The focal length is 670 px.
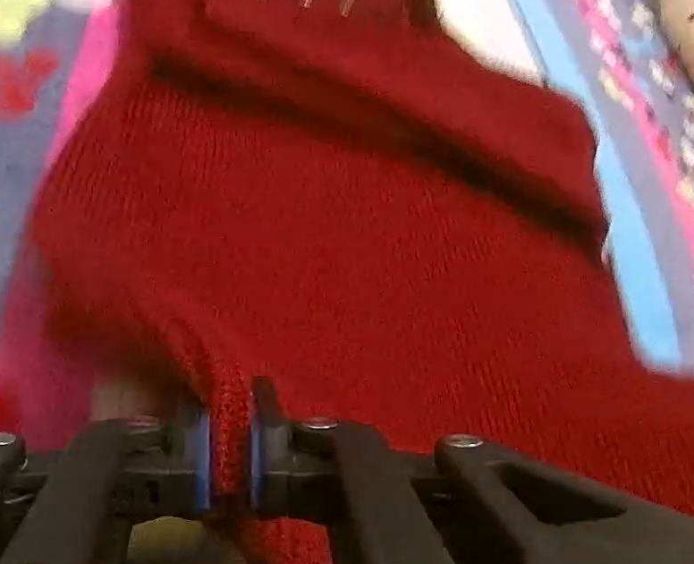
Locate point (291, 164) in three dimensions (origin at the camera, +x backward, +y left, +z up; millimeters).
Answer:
(-413, 34, 74)

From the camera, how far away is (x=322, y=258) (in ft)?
1.27

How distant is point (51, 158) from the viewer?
34.5 cm

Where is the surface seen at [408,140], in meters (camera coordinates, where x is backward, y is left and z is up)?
(-0.471, -0.045, 0.101)

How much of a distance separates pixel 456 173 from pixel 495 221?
46 mm

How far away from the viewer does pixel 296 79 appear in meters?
0.43

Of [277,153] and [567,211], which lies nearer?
[277,153]

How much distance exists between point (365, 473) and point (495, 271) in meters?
0.39

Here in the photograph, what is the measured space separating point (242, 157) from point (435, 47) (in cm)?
24.5

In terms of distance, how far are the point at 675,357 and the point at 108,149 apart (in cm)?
59.5

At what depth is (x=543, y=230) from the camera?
521 mm

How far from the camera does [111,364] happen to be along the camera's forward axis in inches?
12.63

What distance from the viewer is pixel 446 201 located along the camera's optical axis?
47.3 centimetres

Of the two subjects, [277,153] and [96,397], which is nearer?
[96,397]

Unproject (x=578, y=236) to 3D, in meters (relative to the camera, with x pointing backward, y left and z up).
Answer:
(-0.548, -0.200, 0.035)

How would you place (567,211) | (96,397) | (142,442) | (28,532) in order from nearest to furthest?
(28,532)
(142,442)
(96,397)
(567,211)

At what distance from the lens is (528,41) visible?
802mm

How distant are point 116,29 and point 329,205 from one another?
0.635ft

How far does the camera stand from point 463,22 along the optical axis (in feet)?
2.36

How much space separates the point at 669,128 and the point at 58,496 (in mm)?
1125

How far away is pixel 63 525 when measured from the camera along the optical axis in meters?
0.07

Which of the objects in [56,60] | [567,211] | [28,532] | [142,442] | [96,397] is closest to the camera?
[28,532]
